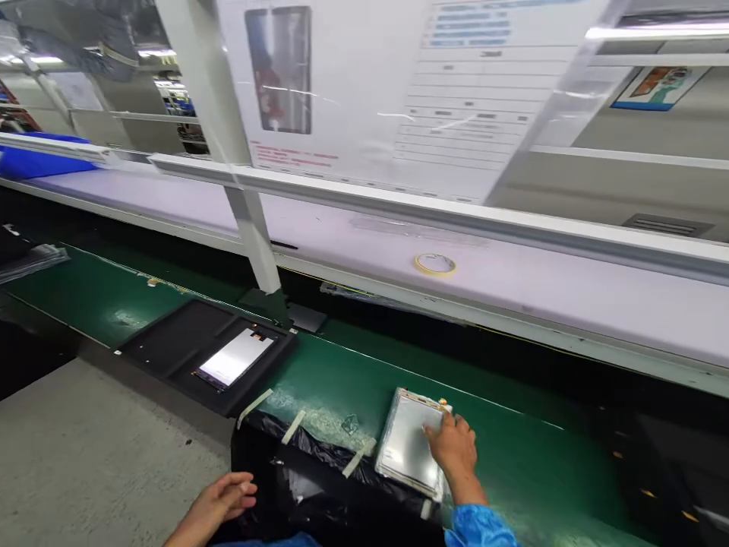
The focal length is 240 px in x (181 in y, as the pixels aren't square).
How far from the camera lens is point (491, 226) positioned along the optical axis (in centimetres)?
25.0

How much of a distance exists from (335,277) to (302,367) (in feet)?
1.627

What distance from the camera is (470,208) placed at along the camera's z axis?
0.825 feet

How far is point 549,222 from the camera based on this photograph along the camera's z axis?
0.242 metres

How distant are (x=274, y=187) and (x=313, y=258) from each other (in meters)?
0.262

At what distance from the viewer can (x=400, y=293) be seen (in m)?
0.503

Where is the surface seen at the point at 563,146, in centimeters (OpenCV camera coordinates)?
(54.0, -46.6, 70.7)

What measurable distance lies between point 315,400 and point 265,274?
0.525 m

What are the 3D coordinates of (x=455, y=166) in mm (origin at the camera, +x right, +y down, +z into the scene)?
(87, -139, 239)

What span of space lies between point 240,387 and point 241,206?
2.005 feet

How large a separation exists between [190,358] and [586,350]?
92.3cm

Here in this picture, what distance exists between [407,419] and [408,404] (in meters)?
0.043

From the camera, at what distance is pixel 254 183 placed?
0.298 metres

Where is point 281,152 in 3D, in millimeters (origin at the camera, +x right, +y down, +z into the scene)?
(-104, -201, 278)

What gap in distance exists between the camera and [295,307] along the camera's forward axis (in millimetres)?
976

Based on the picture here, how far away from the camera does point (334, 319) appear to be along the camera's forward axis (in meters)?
0.957

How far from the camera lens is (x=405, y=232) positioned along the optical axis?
2.153 ft

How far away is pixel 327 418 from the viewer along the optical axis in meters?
0.658
